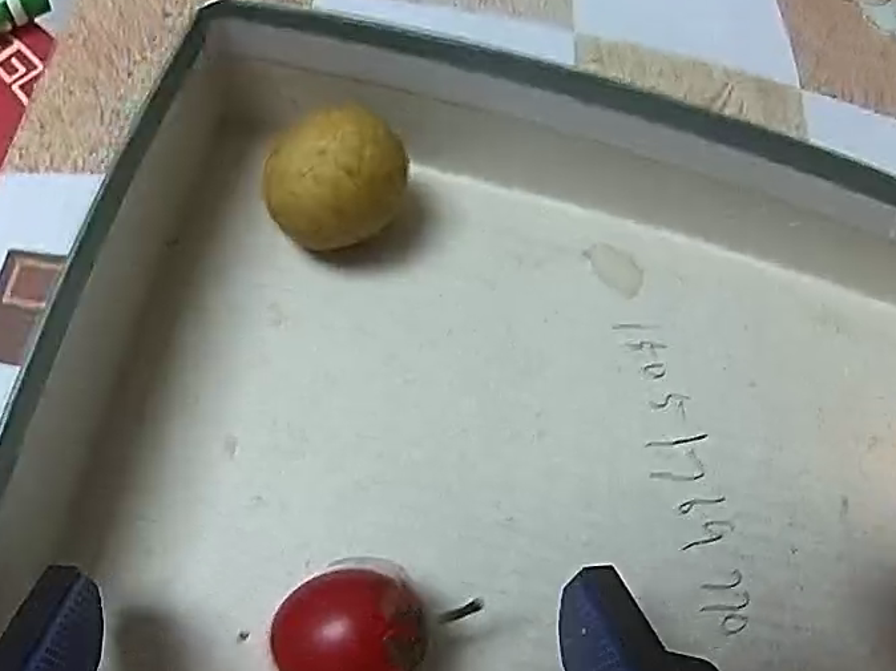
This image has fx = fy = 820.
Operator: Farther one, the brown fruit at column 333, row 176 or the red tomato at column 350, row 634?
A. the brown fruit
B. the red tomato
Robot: A
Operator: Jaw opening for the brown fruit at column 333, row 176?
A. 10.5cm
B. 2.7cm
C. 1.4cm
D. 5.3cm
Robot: B
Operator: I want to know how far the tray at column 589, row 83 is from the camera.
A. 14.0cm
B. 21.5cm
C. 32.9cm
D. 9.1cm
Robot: A
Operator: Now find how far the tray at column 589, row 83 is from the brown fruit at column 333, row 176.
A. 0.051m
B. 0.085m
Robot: A
